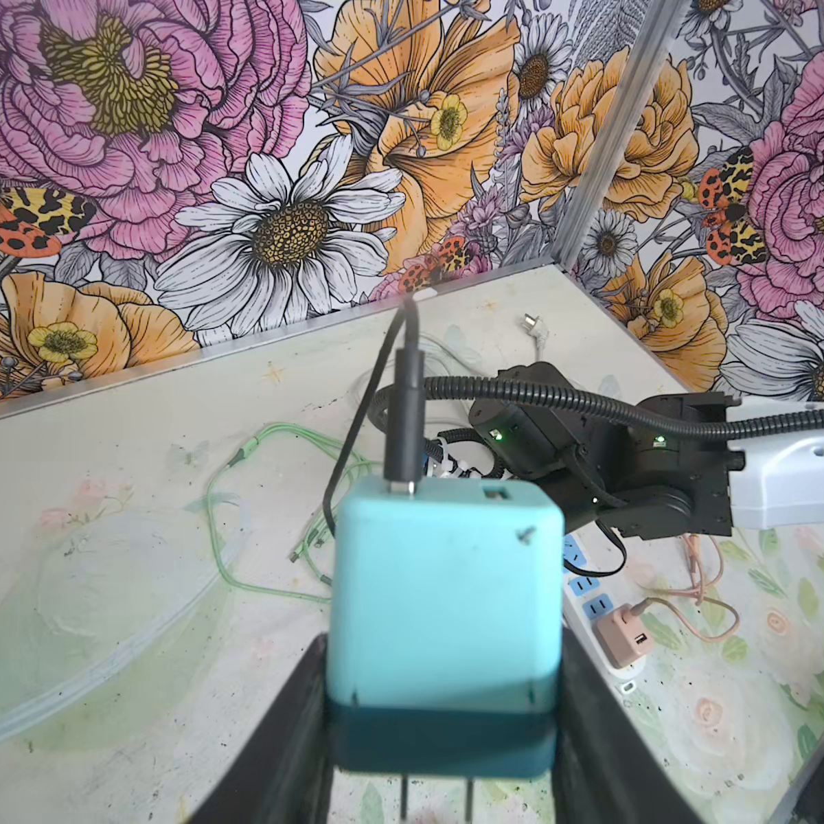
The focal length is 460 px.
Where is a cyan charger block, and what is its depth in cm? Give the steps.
Location: (443, 645)
Endpoints: (331, 620), (560, 632)
Size in the image = √((560 − 331)² + (632 − 620)²) = 229 px
True size ≈ 3.9 cm
Distance from the camera = focal length × true size / size in the image = 460 × 3.9 / 229 = 7.8 cm
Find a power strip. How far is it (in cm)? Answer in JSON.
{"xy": [594, 596], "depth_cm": 48.7}
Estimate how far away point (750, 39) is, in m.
0.621
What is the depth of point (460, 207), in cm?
74.4
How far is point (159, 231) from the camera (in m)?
0.517
